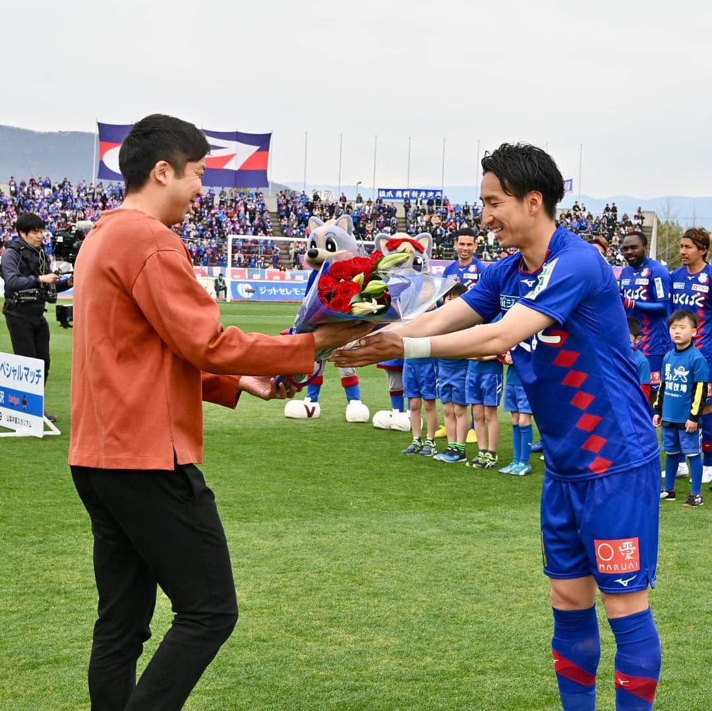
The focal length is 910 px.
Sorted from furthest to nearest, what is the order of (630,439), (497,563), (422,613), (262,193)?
(262,193)
(497,563)
(422,613)
(630,439)

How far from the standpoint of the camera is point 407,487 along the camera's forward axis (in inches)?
325

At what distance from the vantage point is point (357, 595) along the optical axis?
5336 mm

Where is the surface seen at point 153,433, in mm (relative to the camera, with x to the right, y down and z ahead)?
(-625, 242, 2818)

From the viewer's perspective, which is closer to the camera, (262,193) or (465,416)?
(465,416)

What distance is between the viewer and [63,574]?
5.60 m

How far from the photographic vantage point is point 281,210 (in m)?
53.8

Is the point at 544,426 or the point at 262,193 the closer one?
the point at 544,426

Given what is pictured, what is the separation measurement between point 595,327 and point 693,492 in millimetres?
5269

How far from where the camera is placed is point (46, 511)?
23.0ft

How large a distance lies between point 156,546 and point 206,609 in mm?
254

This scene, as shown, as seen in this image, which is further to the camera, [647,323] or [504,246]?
[647,323]

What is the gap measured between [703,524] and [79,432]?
576 cm

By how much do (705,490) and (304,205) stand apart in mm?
47018

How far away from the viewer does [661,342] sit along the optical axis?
9.81 m

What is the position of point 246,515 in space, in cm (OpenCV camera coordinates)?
(-85, 124, 709)

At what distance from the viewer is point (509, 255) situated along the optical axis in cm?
390

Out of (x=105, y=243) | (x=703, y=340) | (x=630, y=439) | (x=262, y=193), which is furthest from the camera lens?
(x=262, y=193)

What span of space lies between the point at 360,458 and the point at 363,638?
4955mm

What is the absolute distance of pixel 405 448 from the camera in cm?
1035

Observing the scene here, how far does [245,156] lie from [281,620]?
46.3 meters

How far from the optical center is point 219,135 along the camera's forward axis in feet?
162

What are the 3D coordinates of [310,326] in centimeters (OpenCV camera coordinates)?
(-16, -10, 319)
